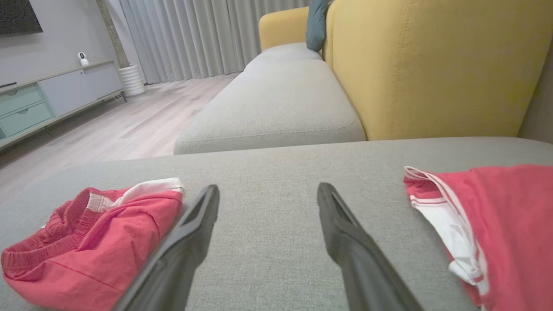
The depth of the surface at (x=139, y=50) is 375.6 cm.
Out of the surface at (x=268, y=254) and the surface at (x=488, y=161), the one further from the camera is the surface at (x=488, y=161).
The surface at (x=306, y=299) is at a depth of 20.6 cm.
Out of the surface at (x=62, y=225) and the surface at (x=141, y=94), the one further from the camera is the surface at (x=141, y=94).
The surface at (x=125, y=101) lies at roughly 300.3 cm from the camera.
